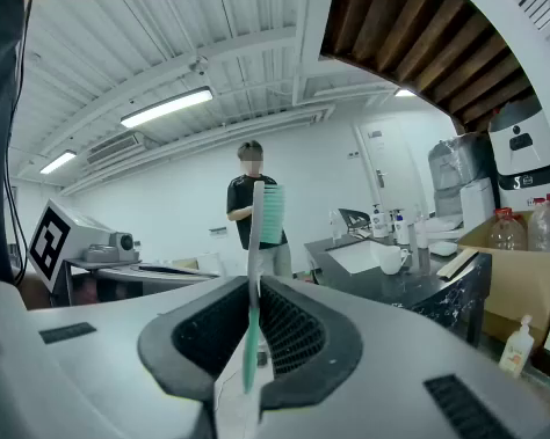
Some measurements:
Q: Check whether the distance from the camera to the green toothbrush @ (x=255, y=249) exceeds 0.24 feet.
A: yes
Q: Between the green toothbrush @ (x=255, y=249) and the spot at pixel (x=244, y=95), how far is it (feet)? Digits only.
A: 9
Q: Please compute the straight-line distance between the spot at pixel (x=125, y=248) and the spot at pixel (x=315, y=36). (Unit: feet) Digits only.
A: 7
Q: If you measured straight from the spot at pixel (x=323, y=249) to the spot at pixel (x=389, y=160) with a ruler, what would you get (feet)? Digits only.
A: 9
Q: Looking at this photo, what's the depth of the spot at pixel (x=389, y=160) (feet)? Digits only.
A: 9
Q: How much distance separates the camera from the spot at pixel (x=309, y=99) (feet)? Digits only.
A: 7
